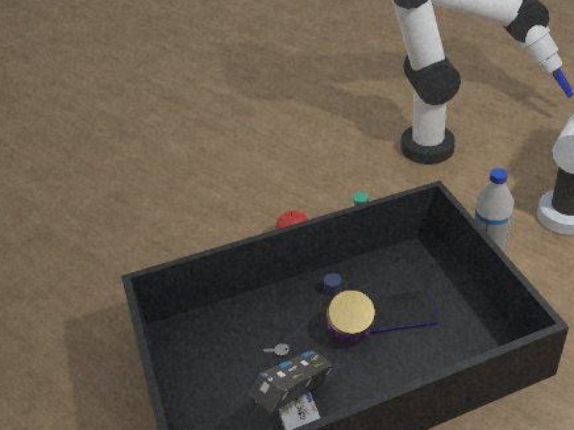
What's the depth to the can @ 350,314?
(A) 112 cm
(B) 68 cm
A
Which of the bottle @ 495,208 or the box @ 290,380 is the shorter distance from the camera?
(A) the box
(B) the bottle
A
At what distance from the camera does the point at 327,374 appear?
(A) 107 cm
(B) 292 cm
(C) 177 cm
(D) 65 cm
A
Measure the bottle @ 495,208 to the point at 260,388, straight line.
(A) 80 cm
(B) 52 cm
B
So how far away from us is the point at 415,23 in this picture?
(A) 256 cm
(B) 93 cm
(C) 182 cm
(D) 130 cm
D
